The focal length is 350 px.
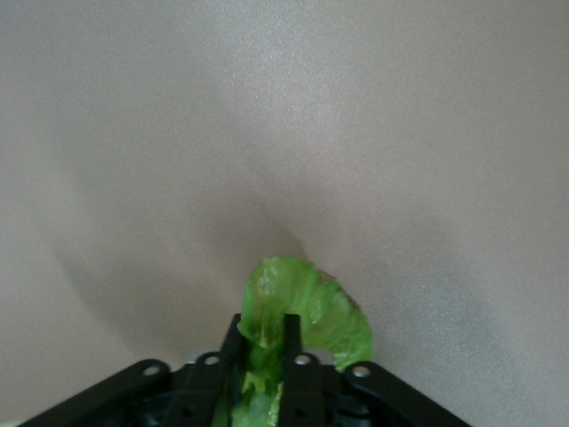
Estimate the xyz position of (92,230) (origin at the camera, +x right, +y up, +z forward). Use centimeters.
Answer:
(-11.1, -0.8, 19.5)

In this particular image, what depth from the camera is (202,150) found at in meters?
0.182

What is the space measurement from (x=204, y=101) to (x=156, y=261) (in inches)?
3.62

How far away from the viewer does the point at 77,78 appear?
0.182m

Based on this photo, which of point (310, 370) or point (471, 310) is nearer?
point (310, 370)

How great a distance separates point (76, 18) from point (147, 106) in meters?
0.057

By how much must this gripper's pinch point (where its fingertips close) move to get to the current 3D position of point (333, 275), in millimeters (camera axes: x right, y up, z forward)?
(35, 31, 21)

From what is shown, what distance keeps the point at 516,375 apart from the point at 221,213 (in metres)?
0.182

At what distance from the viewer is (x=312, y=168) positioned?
0.583 ft

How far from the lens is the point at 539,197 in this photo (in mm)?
169

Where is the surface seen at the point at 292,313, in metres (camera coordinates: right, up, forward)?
(0.003, -0.047, 0.167)

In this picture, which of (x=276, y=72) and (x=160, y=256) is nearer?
(x=276, y=72)

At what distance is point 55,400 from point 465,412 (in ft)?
0.811

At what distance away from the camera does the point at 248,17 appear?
0.169 meters

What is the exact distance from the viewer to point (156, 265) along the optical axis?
194mm

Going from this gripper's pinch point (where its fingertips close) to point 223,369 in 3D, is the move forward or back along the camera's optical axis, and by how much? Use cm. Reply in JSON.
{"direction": "back", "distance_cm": 5.1}

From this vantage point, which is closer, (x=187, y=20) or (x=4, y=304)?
(x=187, y=20)

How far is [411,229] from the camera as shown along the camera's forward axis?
17.8 centimetres

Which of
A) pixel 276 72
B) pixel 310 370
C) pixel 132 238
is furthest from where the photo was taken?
pixel 132 238

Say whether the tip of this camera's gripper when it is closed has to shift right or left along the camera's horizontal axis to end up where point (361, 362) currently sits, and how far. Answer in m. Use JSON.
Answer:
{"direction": "right", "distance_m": 0.035}

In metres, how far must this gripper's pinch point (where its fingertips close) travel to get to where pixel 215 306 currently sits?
0.045

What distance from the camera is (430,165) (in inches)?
6.76

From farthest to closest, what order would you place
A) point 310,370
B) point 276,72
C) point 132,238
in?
point 132,238, point 276,72, point 310,370

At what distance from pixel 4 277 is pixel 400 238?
0.760 feet

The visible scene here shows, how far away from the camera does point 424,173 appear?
0.173 metres

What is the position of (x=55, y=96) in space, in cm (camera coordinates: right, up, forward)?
(-12.5, 6.5, 18.5)

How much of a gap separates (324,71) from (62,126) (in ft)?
0.472
